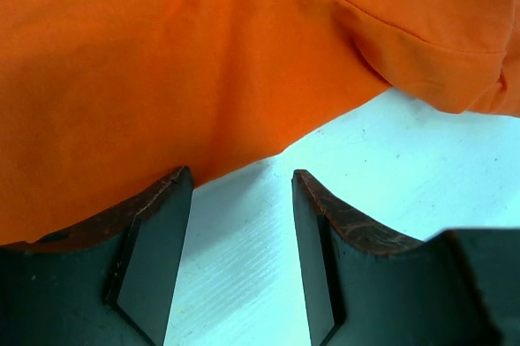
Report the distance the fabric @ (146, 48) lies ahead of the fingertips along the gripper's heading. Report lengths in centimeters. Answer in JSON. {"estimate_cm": 2.9}
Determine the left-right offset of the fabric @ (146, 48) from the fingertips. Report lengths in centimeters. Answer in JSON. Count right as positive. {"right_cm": -3.6}
